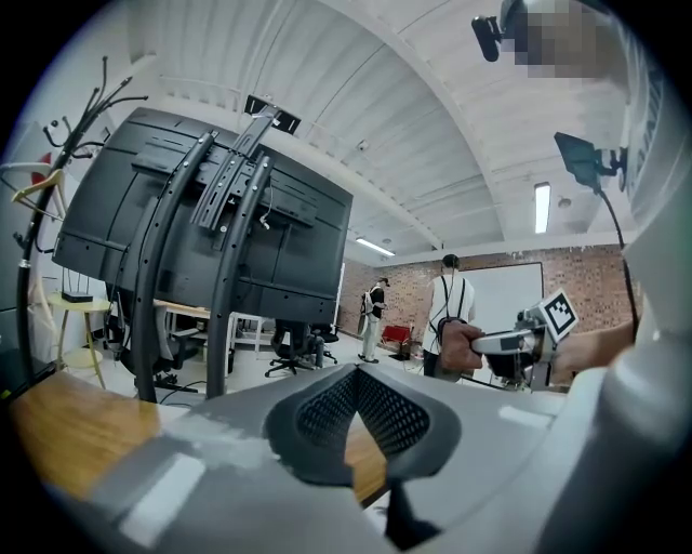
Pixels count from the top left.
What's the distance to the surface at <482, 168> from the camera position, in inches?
I'd estimate 49.2in.

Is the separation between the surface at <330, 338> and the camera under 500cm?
yes

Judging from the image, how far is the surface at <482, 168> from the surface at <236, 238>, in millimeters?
My estimate is 2236mm.

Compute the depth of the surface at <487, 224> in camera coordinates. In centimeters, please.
Estimated at 234.1cm.

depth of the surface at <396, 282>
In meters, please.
That's 4.162m.

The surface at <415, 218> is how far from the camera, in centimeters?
282.6cm or so.

